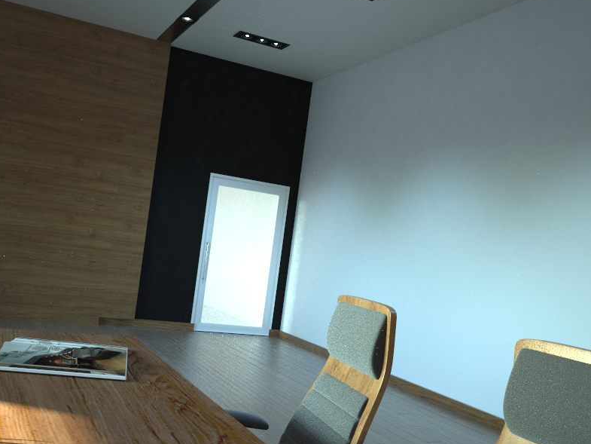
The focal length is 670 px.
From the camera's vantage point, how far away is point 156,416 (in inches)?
63.0

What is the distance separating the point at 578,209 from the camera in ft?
16.8

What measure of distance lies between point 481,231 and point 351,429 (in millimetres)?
4539

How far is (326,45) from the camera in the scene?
799 centimetres

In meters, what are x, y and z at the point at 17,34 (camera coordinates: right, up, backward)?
(-3.29, 2.21, -7.98)

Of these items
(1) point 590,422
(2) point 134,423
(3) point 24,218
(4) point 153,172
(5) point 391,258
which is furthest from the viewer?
(4) point 153,172

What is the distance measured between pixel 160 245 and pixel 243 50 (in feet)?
9.03

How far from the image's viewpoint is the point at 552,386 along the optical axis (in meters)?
1.31

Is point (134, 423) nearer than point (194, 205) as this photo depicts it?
Yes

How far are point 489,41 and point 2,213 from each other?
576cm

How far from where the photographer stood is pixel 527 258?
216 inches

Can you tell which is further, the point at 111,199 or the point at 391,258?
the point at 111,199

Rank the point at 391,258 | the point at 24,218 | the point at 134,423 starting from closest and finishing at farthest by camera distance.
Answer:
the point at 134,423, the point at 391,258, the point at 24,218

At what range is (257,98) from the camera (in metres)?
9.39

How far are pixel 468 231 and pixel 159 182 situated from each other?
170 inches

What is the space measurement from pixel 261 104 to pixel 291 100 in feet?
1.55

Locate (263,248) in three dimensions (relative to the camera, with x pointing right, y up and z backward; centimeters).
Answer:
(-46, -38, -949)

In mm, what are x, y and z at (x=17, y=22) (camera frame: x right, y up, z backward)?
(-3284, 2356, -7980)

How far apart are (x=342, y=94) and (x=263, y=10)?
2.09 metres

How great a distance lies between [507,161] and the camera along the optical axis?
5.88 metres

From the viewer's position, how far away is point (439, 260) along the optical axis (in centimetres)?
653

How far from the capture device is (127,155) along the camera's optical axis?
854 cm

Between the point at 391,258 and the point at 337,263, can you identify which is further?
the point at 337,263
